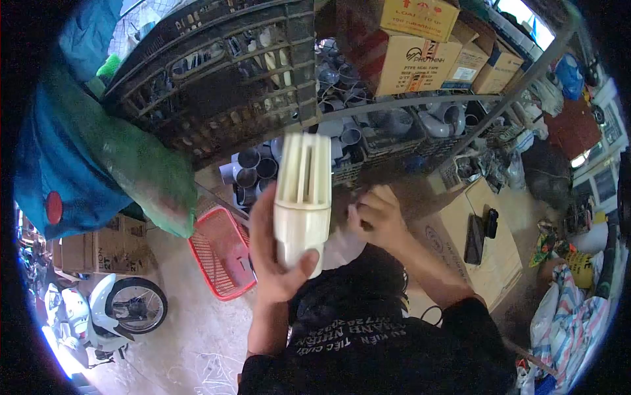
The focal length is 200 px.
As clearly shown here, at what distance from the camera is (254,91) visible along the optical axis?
0.935 feet

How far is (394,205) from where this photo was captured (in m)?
0.306

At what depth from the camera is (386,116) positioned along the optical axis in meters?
1.111

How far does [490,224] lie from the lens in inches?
21.92

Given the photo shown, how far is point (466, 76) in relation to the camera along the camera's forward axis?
0.433m

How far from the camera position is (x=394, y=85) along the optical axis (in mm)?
431

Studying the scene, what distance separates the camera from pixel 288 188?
204 mm

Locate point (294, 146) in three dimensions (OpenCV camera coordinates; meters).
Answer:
(-0.031, -0.052, 0.200)

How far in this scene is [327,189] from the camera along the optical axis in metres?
0.215

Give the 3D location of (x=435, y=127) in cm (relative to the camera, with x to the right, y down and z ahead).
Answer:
(61.3, -38.7, 95.6)

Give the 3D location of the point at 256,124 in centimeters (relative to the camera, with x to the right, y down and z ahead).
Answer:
(-13.4, -14.3, 36.1)

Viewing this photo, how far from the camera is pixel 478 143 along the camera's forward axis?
1070mm
